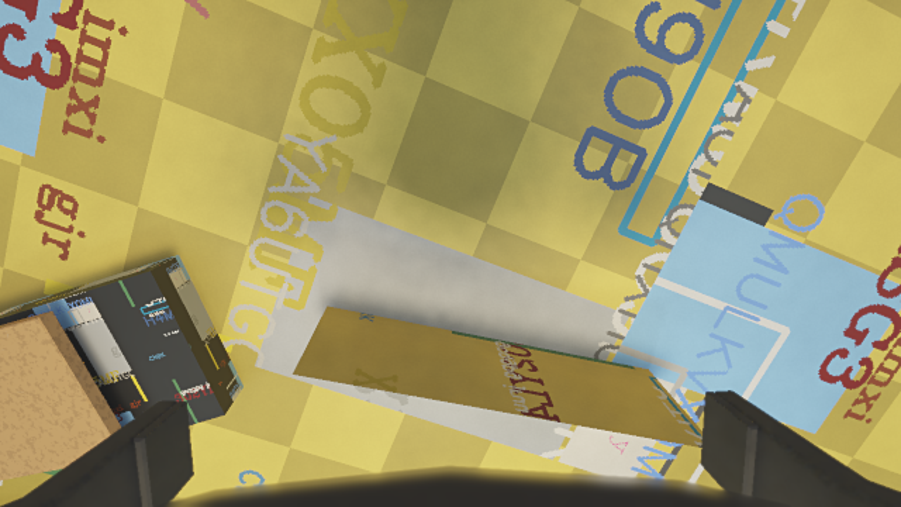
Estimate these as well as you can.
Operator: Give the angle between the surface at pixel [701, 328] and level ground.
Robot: About 0 degrees.
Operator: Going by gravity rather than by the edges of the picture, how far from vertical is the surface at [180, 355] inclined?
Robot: About 90 degrees.
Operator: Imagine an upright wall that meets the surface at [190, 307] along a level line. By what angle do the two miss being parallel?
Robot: About 0 degrees.
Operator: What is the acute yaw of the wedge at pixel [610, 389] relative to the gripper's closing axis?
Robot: About 14 degrees.
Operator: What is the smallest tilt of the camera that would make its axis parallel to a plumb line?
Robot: About 17 degrees.
